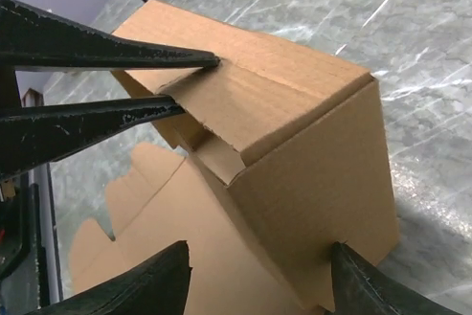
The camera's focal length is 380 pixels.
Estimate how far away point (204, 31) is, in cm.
16.9
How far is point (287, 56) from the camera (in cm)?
13.0
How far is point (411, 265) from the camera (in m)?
0.171
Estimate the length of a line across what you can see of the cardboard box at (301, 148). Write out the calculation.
Actual size: about 14.6 cm
Edge pixels: (195, 14), (385, 255)
Size in the image = sqrt((385 - 195)^2 + (255 - 14)^2) = 307 px
